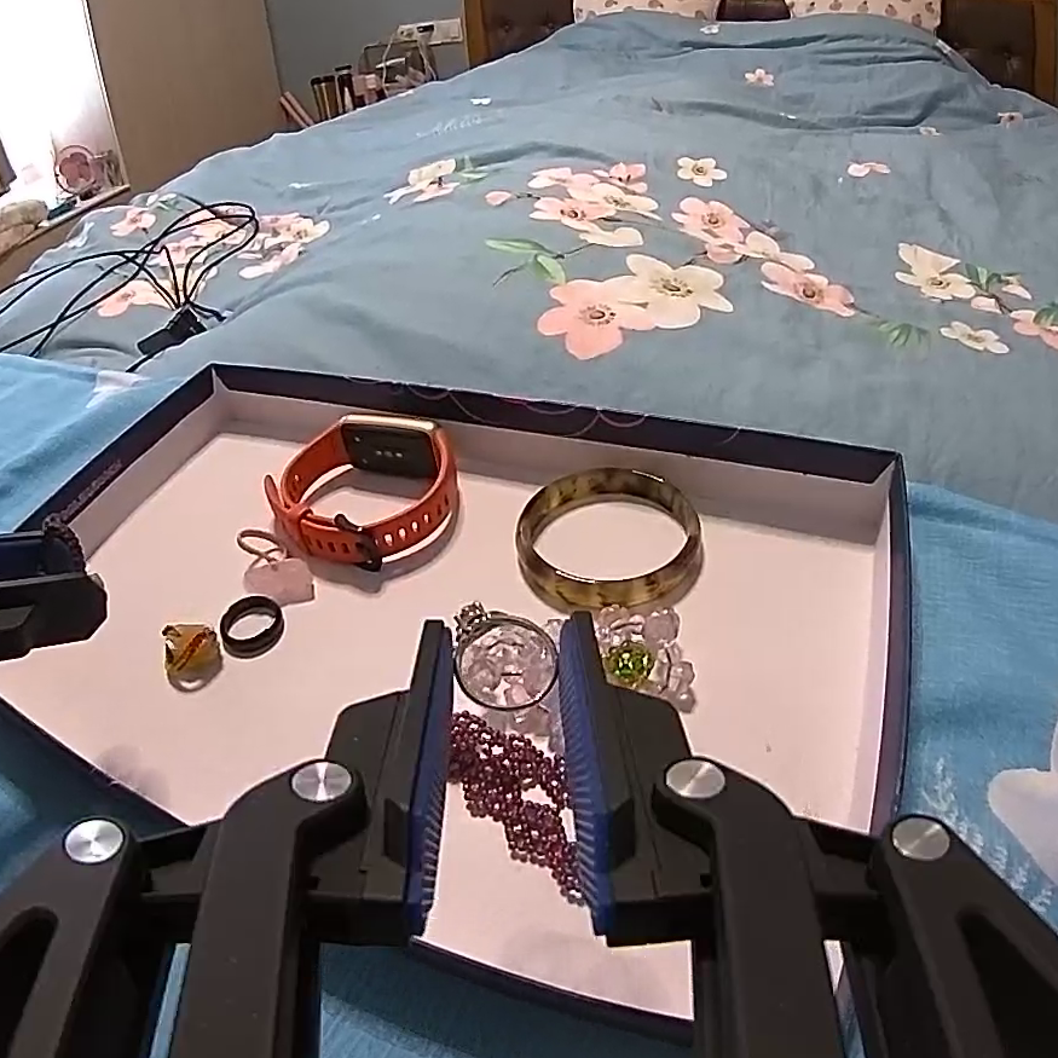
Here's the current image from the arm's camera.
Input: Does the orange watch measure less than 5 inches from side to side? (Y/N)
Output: Y
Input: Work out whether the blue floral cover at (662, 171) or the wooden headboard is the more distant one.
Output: wooden headboard
